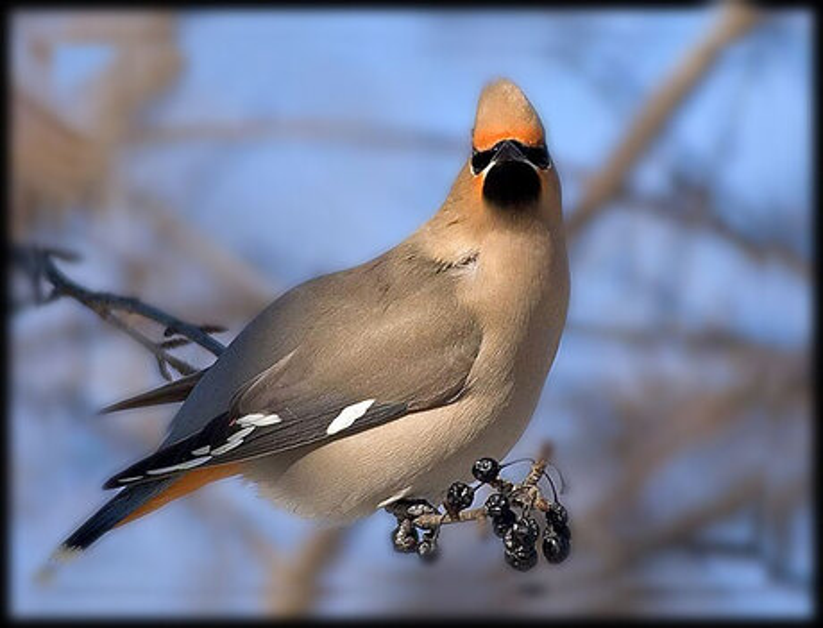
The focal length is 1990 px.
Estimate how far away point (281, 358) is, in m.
0.565
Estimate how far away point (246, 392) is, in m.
0.558
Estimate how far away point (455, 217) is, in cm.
56.0
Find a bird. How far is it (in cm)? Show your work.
Location: (381, 355)
Opposite edges: (56, 559), (560, 212)
Apparent size = sqrt((560 - 56)^2 + (559 - 212)^2) = 612 px
Physical size: about 17.0 cm
Distance from the camera = focal length * physical size / apparent size = 1990 * 17.0 / 612 = 55.3 cm
